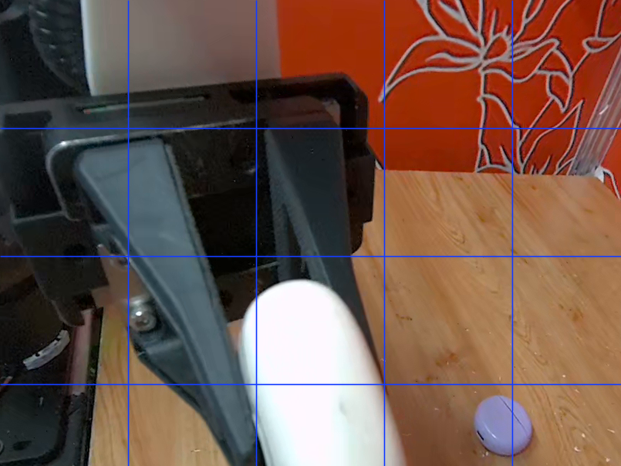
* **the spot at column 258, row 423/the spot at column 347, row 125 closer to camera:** The spot at column 258, row 423
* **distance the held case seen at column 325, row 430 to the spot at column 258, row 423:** 0.019 m
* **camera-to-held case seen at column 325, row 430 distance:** 0.090 m
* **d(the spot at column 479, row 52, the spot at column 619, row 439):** 0.524 m
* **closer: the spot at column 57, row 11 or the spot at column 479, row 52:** The spot at column 57, row 11
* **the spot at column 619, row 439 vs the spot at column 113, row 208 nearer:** The spot at column 113, row 208
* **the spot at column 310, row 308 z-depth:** 0.103 m
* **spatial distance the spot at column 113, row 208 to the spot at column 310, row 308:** 0.056 m
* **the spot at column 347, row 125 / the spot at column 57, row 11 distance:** 0.080 m
